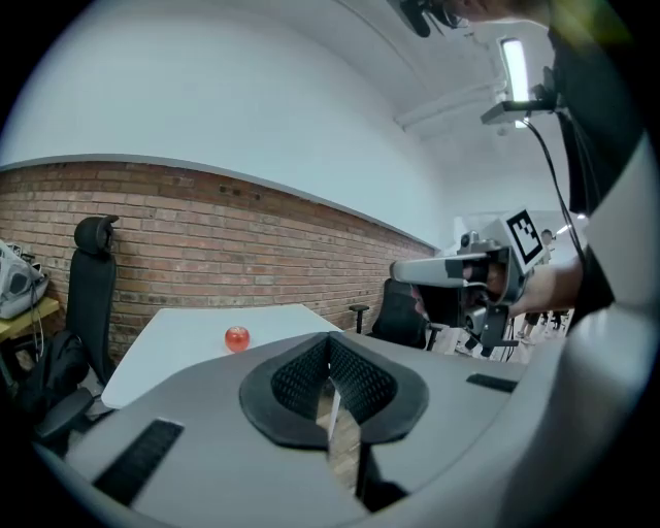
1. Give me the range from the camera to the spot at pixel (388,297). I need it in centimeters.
I'd estimate 141.1 cm.
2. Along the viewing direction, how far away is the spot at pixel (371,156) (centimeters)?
About 110.7 cm from the camera.
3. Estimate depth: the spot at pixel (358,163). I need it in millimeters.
1020 mm, roughly.
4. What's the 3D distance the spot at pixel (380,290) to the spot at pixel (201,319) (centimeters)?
Roughly 145.2 cm.
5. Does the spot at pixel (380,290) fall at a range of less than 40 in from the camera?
No
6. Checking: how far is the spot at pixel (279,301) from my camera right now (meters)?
0.891 m.
